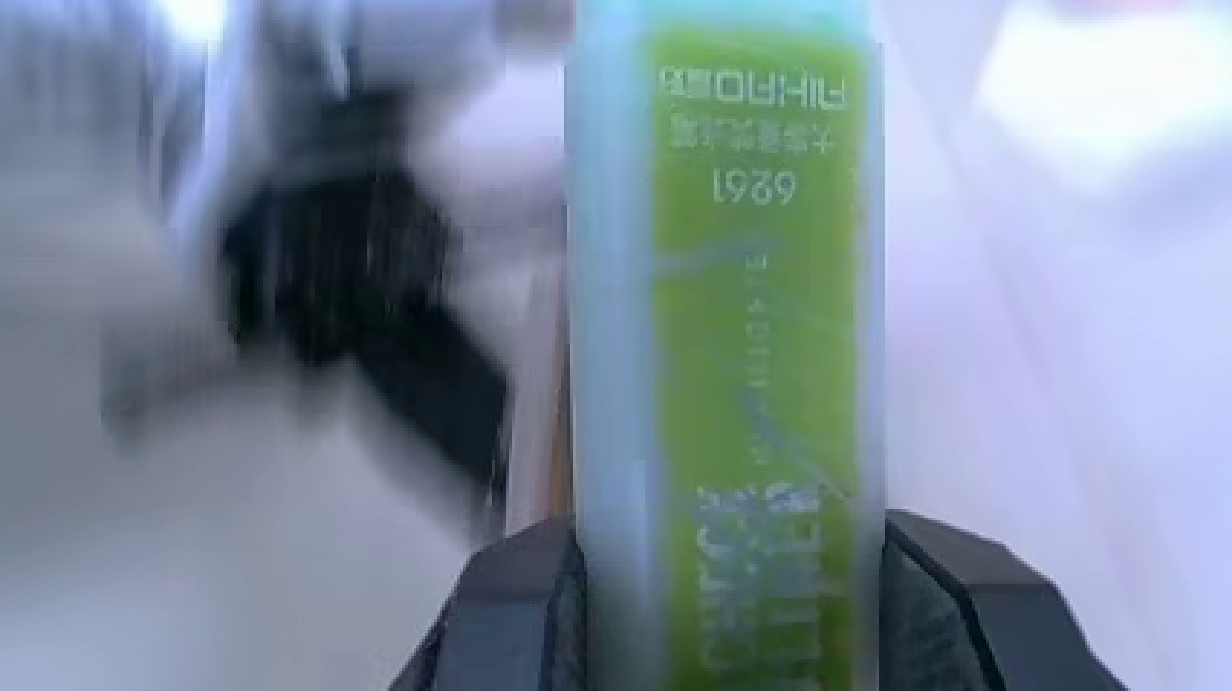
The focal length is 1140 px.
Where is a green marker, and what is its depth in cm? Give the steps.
Location: (727, 99)
Opposite edges: (586, 552), (878, 549)
Size in the image = √((878 - 586)² + (552 - 549)²) = 292 px
Physical size ≈ 2.4 cm
Depth = focal length · physical size / size in the image = 1140 · 2.4 / 292 = 9.4 cm
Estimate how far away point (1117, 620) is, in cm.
35.2
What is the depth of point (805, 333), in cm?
9.2
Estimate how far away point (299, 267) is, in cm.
23.1
